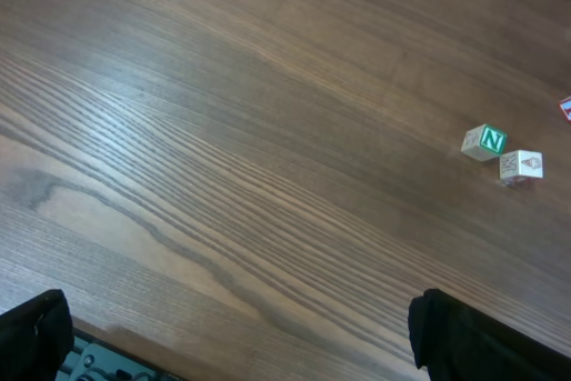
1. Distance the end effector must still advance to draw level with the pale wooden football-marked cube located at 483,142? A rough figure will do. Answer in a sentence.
The along-axis distance from the fingertips to the pale wooden football-marked cube located at 483,142 works out to 12 inches.
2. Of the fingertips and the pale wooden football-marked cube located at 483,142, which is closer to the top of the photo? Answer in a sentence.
The pale wooden football-marked cube located at 483,142 is closer to the top edge than the fingertips.
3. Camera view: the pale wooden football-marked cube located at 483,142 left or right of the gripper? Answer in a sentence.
With the gripper as reference, the pale wooden football-marked cube located at 483,142 sits to the right.
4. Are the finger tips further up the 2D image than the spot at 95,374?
Yes.
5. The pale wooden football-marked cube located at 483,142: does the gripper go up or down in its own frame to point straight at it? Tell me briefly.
Move the gripper down.
